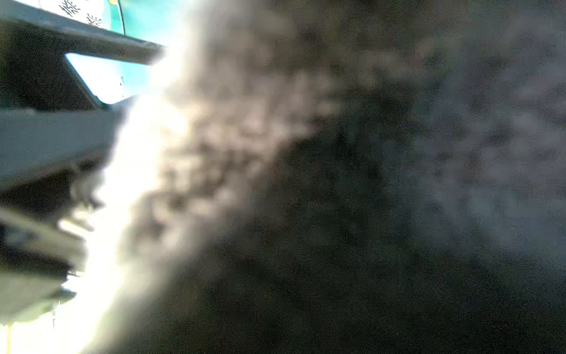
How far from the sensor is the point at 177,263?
0.166 ft

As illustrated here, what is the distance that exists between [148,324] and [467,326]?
67 mm

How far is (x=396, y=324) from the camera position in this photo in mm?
40

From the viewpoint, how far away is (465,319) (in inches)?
1.54

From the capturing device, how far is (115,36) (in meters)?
0.092

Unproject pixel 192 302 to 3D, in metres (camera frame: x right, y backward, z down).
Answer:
(-0.021, -0.046, 0.030)

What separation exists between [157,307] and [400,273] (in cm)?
5.6

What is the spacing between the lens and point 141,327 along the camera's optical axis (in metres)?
0.046

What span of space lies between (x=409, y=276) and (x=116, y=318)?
0.224 feet

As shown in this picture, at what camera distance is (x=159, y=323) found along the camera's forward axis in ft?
0.149

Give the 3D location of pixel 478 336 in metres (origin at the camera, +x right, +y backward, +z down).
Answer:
(0.037, -0.038, 0.031)

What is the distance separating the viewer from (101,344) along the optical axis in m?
0.045

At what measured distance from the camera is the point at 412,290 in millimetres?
42
